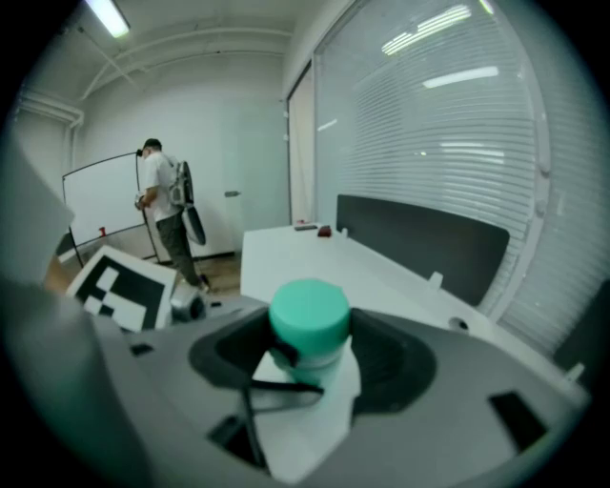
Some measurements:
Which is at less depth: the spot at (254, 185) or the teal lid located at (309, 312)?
The teal lid located at (309, 312) is nearer.
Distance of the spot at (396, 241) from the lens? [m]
About 0.536 m from the camera.
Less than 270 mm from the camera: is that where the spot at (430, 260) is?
no
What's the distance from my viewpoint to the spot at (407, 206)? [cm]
Depth: 46.2 cm.
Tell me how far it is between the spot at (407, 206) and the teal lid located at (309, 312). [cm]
Just about 55.5 cm.
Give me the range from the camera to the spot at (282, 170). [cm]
The depth is 200.7 cm.
